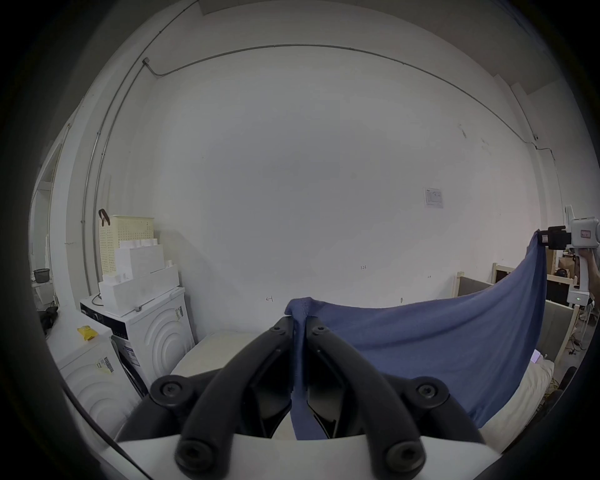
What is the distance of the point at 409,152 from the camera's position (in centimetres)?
113.7

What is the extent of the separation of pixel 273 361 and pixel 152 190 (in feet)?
5.47

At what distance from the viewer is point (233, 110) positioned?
1.10m

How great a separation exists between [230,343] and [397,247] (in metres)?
1.32

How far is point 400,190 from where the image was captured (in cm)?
115.0

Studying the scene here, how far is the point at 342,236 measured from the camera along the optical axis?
1153mm

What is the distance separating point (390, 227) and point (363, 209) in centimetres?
23.9

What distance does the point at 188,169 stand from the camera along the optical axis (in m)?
1.11

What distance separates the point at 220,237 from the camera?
113.8 cm

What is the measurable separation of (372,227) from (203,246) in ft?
3.91

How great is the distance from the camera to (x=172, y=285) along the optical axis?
0.96 metres

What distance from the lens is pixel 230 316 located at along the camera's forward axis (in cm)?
115.0

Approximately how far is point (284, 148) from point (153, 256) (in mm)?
1098

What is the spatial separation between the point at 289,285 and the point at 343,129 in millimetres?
1186

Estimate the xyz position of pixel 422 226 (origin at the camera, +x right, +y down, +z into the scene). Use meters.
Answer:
(0.944, -0.107, 1.163)

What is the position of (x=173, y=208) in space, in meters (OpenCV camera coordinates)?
(-0.974, -0.245, 1.121)

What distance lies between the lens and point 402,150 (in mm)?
1136

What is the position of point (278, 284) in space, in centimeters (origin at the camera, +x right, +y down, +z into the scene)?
(-14.3, 29.4, 115.3)
